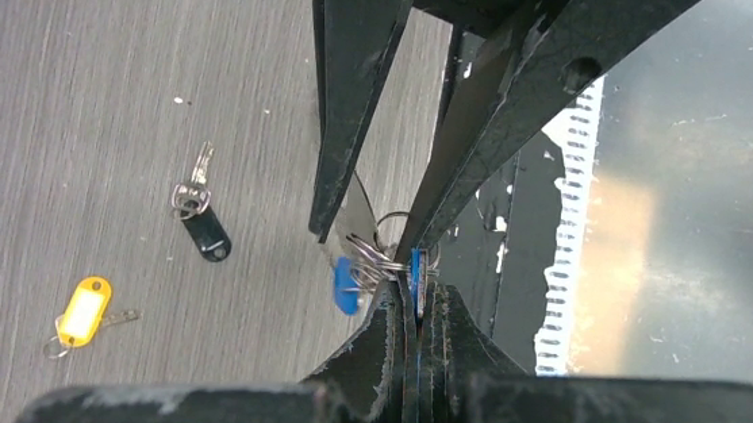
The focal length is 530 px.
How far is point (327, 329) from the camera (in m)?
0.397
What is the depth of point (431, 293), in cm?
12.6
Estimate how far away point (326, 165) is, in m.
0.139
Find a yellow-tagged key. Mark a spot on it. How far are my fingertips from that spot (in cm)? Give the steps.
Where the fingertips would meet: pixel (421, 292), depth ≈ 14.9 cm
Yellow-tagged key: pixel (79, 322), depth ≈ 35.7 cm
Ahead = object depth - fingertip depth = 35.7 - 14.9 = 20.8 cm
Right of the fingertips ≈ -23.8 cm
Down from the fingertips ≈ 4.6 cm
Total distance = √(ahead² + right² + down²) = √(20.8² + (-23.8)² + 4.6²) = 31.9 cm
